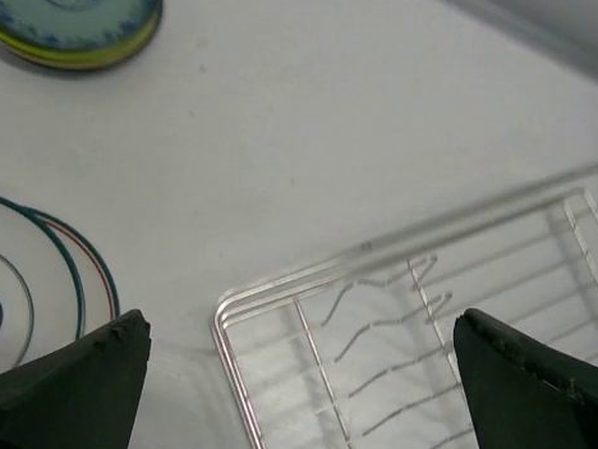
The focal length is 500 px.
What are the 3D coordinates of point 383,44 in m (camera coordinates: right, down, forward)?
(0.088, -0.185, 0.521)

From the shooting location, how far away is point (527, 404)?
0.098m

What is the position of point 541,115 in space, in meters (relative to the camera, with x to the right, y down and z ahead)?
(0.267, -0.120, 0.552)

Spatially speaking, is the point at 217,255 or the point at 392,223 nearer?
the point at 217,255

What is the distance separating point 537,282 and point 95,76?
1.469 ft

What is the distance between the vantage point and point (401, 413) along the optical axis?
0.411 m

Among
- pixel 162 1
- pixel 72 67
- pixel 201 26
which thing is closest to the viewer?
pixel 72 67

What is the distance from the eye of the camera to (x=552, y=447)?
8.8 cm

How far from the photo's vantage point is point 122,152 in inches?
16.32

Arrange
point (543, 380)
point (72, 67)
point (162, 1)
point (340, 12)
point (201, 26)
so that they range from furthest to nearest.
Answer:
point (340, 12), point (201, 26), point (162, 1), point (72, 67), point (543, 380)

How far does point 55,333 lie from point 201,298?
0.351ft

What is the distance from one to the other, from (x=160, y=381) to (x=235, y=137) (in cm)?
21.3

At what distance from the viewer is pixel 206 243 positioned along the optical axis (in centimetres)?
41.1

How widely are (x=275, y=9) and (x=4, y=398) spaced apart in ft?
1.570

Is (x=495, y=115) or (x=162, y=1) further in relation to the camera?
(x=495, y=115)

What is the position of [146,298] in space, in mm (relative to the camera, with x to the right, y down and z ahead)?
(-117, 57, 386)

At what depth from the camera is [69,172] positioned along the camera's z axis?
1.309ft

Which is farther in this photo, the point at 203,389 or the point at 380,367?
the point at 380,367

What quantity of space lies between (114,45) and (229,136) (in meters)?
0.115

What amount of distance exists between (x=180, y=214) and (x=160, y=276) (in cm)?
5.4

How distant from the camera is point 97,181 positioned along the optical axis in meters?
0.403

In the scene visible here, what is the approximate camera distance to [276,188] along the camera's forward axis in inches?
17.40

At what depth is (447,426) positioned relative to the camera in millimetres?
419
